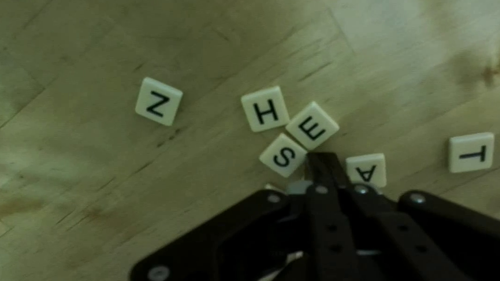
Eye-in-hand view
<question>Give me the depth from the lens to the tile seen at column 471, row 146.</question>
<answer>About 16.3 centimetres from the camera.</answer>
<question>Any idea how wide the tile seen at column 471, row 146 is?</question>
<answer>roughly 2.0 centimetres</answer>
